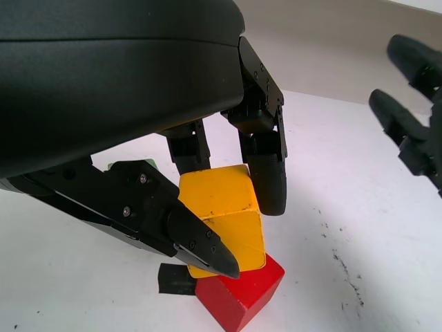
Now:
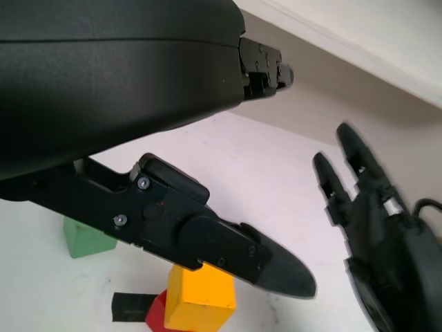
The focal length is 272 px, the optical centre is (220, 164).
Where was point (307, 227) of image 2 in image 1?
[387, 201]
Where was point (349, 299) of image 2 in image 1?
out of view
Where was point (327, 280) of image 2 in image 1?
[424, 261]
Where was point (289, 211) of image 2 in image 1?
[360, 183]
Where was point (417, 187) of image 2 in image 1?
out of view
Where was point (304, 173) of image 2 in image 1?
[375, 145]
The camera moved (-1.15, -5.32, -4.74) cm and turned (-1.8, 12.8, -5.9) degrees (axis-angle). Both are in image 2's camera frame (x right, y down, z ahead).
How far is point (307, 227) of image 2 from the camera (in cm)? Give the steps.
In image 1: (387, 201)
Lens distortion: small
Corrected for the turn = (387, 201) rotated by (1.8, -12.8, 5.9) degrees = (308, 201)
Disparity in y = 201 - 227 = -26 px
Pixels from centre = 201 - 164 = 37 px
Depth = (focal length * move down - pixels from centre * move ahead) / disparity = (272 * (-5.32) - 37 * (-4.74)) / (-26) = (-1447.04 - (-175.38)) / (-26) = -1271.66 / (-26) = 48.9 cm
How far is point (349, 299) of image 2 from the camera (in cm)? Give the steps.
In image 1: out of view, so can't triangulate
Depth by eye ≈ 39.5 cm
